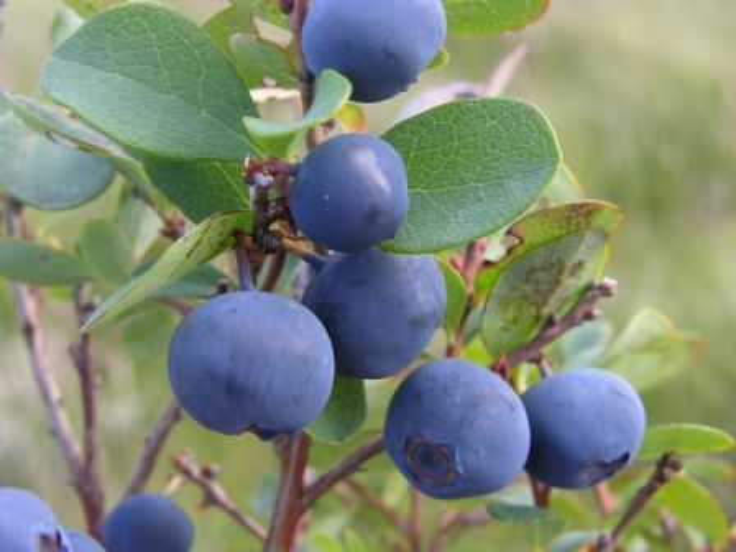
Am I right that the green leaf at column 470, row 170 is wider than 2 centimetres? Answer in JSON. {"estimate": false}
Need depth of the green leaf at column 470, row 170 from the camera. I need it in centimetres. Answer in JSON. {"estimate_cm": 9.9}
i need the depth for the blueberry at column 252, row 363
I need it in centimetres. Answer in JSON. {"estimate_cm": 9.0}
